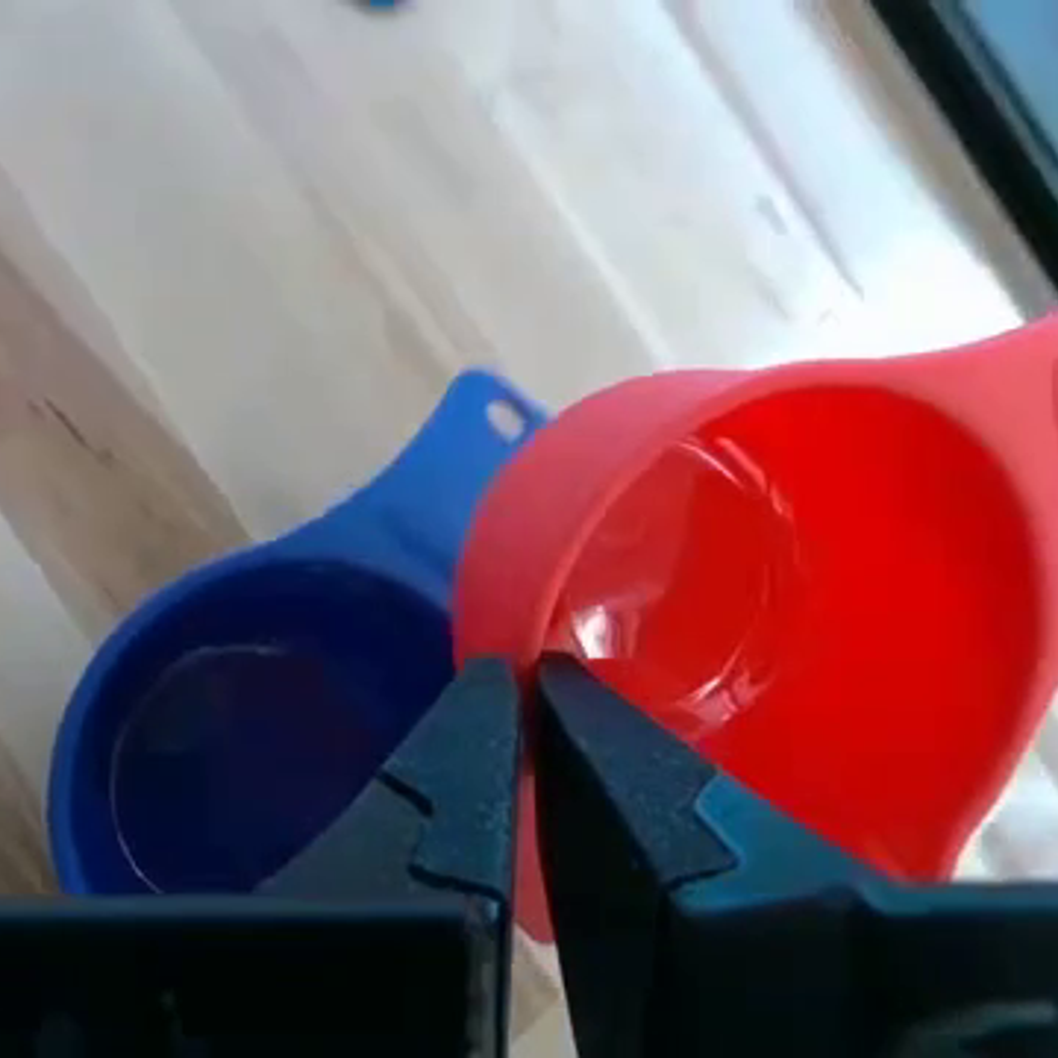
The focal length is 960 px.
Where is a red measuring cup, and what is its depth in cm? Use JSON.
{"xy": [818, 545], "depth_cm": 14.6}
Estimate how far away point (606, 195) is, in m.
0.296
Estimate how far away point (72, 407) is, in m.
0.222
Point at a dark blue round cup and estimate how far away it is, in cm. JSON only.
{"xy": [263, 680], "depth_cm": 22.3}
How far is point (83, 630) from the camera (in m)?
0.213
